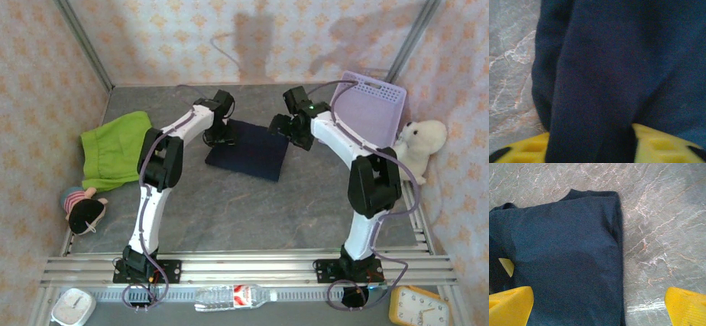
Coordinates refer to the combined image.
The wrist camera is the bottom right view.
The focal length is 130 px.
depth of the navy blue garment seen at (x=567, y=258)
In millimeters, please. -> About 206 mm.
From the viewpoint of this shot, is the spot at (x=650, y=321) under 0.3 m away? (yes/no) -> Yes.
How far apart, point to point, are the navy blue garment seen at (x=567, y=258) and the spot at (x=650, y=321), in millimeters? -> About 155 mm.
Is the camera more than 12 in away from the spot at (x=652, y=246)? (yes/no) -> No.
